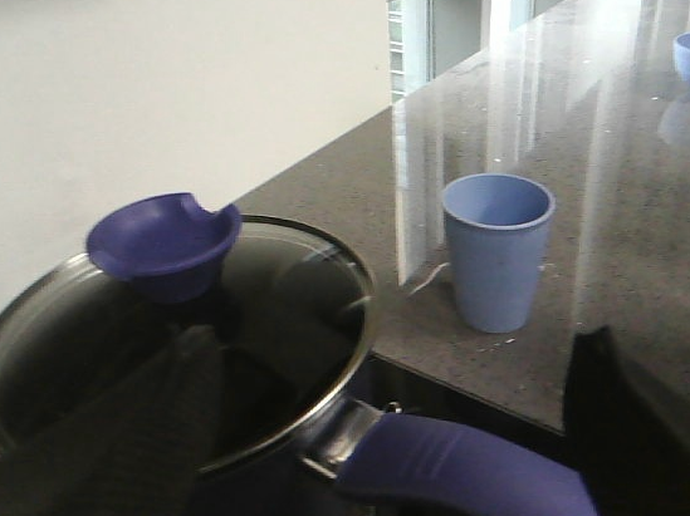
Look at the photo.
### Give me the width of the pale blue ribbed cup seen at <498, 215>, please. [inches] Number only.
2.7

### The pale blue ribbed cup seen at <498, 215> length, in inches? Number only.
4.8

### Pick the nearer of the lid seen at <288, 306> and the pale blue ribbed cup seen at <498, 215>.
lid

